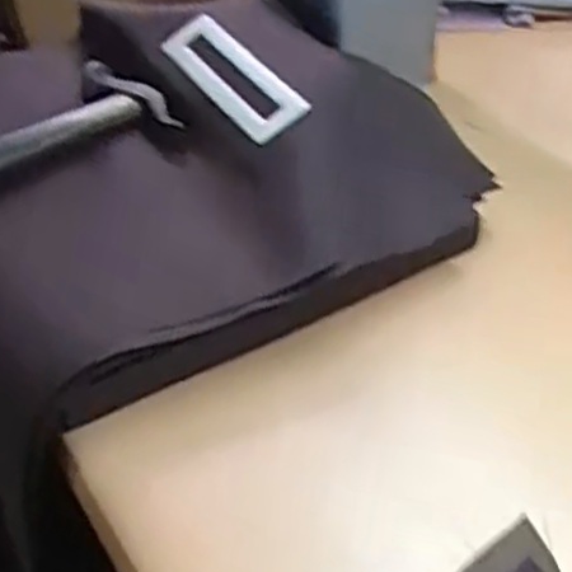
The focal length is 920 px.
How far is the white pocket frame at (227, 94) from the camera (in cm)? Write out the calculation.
Endpoints: (179, 28), (287, 129)
Real span ≈ 10.4 cm
Span in the image = sqrt((287 - 179)^2 + (129 - 28)^2) = 148 px
Distance = focal length * real span / span in the image = 920 * 10.4 / 148 = 64.6 cm
